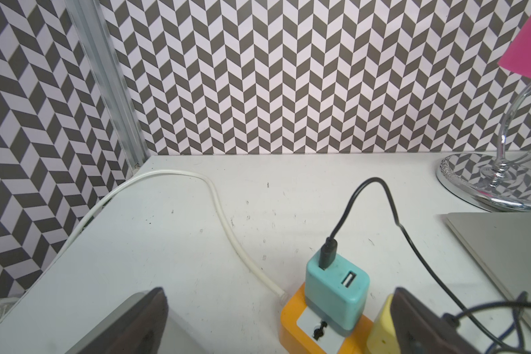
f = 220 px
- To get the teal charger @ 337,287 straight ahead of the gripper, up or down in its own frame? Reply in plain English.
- In the end effector's frame, the vertical direction toward the teal charger @ 337,287 is down.
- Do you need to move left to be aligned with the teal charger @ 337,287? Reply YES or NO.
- NO
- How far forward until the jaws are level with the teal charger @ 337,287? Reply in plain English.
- The gripper's remaining advance to be level with the teal charger @ 337,287 is 1.3 in.
